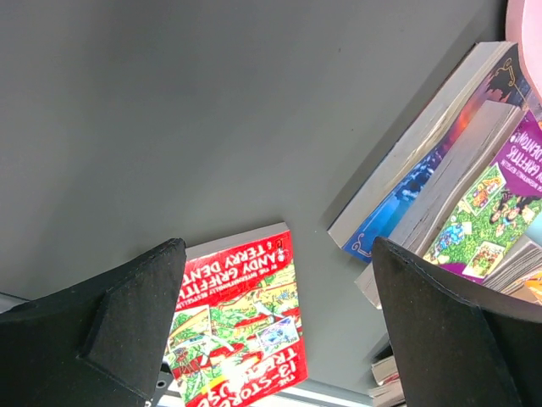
In a horizontally flipped copy of this photo, which side would the blue Jane Eyre book at column 488, row 75 be on compared with the red book at column 235, row 348, left or right?

Left

If you sort the blue Jane Eyre book at column 488, row 75 and the red book at column 235, row 348 by x ascending, which is at index 0, the red book at column 235, row 348 or the blue Jane Eyre book at column 488, row 75?

The red book

Rotate this image 180 degrees: would the red book at column 235, row 348 then appear lower than the blue Jane Eyre book at column 488, row 75?

No

